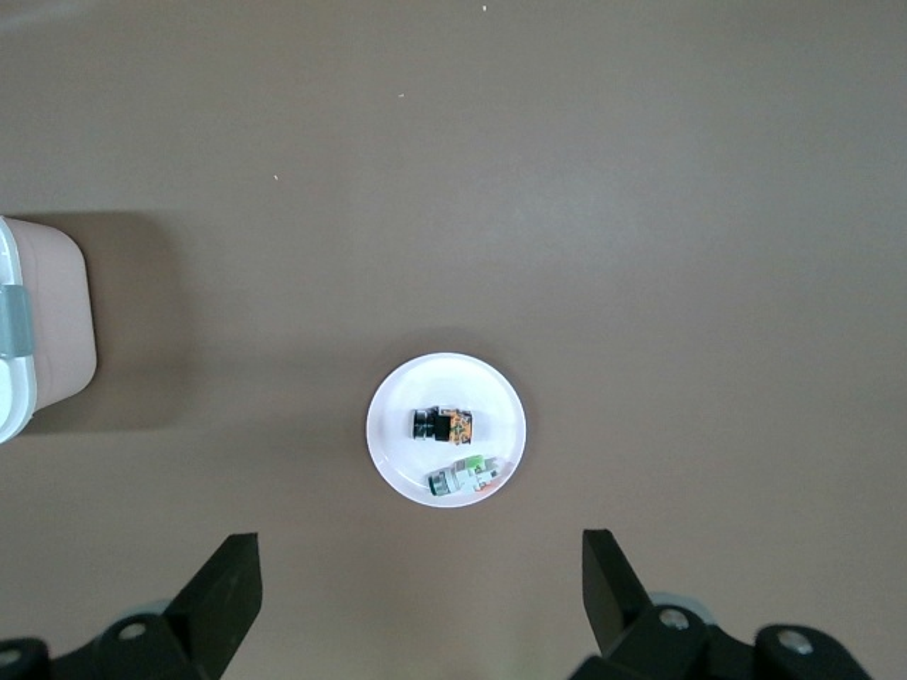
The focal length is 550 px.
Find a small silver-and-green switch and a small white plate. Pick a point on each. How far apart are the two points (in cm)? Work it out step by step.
Small silver-and-green switch: at (461, 480), depth ≈ 63.2 cm
Small white plate: at (390, 454), depth ≈ 65.2 cm
Gap in the image plane ≈ 8.8 cm
Depth gap = 65.2 − 63.2 = 2.0 cm
Distance = √(gap in the image plane² + depth gap²) = √(8.8² + 2.0²) = 9.0 cm
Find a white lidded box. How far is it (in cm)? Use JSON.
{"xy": [43, 326], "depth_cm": 53.4}
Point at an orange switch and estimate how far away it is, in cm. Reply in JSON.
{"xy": [442, 422], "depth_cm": 62.4}
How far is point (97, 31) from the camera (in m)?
0.600
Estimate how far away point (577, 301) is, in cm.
62.8
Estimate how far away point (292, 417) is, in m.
0.652
